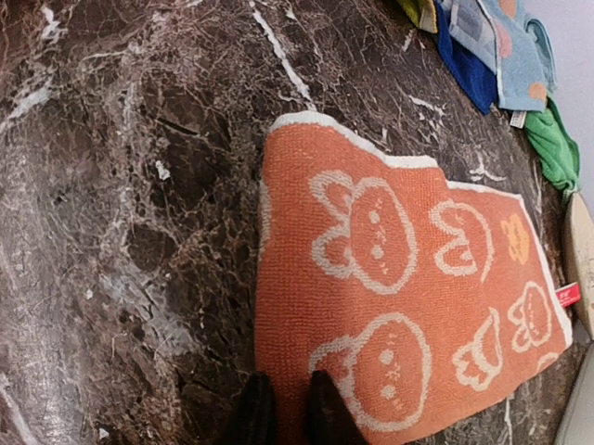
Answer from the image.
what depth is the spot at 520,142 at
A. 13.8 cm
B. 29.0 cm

B

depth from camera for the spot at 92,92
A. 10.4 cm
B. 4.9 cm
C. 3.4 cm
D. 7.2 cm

A

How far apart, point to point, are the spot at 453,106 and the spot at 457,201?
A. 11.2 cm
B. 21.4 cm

A

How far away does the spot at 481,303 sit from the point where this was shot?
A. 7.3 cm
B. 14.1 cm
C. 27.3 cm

B

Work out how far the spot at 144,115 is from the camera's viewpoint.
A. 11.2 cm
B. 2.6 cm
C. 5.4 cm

A

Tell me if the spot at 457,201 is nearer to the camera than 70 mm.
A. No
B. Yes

A

